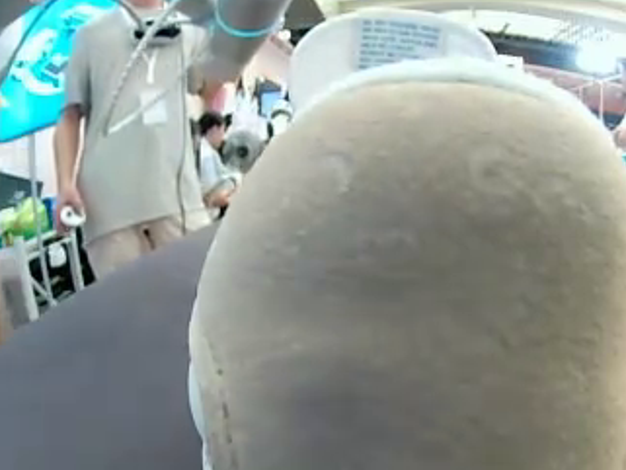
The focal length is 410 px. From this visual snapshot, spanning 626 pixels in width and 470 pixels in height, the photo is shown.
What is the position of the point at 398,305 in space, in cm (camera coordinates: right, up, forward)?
(1.0, -0.8, 4.4)

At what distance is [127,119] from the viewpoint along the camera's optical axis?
999 millimetres

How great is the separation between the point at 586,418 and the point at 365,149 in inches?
1.66

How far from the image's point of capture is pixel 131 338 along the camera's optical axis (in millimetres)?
288

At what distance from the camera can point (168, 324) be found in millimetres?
307

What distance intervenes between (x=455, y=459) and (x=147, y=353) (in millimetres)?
262

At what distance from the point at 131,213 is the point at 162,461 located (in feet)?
3.17

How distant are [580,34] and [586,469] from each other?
7.10 metres

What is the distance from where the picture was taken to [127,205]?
100.4 centimetres

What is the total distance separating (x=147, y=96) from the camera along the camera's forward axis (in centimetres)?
103.7

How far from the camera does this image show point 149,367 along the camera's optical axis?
0.787ft

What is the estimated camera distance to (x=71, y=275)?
191.6 cm

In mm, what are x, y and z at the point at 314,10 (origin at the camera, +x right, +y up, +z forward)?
(-215, 4042, 6624)

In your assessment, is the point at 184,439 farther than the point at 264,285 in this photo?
Yes

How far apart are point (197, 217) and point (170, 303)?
82.9cm

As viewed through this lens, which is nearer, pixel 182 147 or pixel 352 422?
pixel 352 422

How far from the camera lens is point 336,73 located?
14.2cm

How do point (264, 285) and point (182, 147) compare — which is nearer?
point (264, 285)

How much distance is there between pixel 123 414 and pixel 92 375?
64 mm

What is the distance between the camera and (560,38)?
514.2 cm

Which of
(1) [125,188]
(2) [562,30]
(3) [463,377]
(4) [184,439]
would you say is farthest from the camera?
(2) [562,30]

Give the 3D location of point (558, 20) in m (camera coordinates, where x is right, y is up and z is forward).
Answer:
(3.463, 3.693, 5.062)

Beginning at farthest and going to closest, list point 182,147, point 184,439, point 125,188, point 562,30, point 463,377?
point 562,30 > point 182,147 > point 125,188 > point 184,439 > point 463,377
